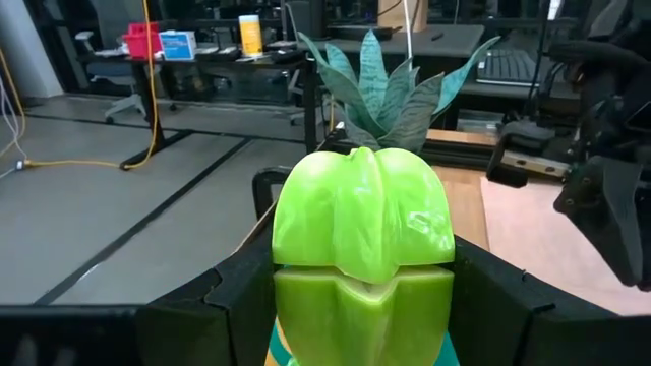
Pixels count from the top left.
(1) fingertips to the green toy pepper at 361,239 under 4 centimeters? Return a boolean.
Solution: True
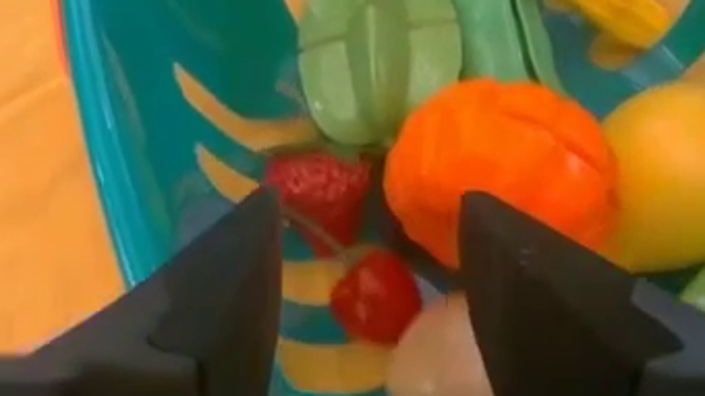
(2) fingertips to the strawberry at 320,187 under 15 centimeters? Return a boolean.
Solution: True
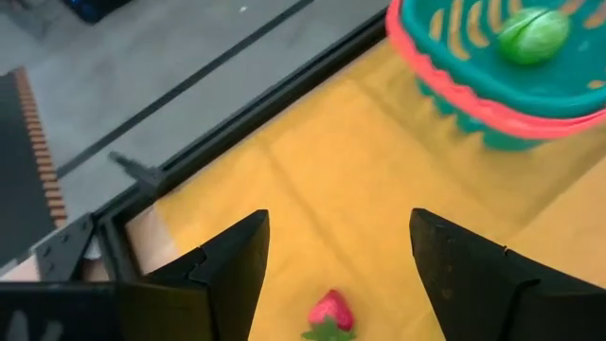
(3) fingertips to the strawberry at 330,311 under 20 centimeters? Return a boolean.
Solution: True
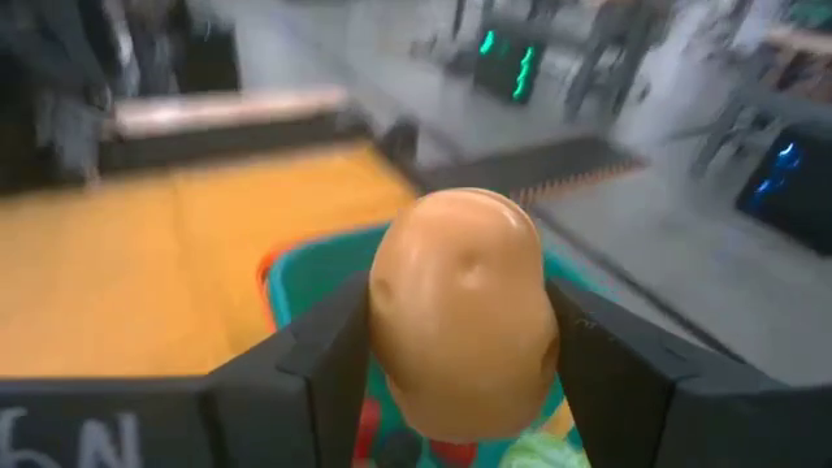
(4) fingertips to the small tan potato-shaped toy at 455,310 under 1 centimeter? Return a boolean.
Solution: False
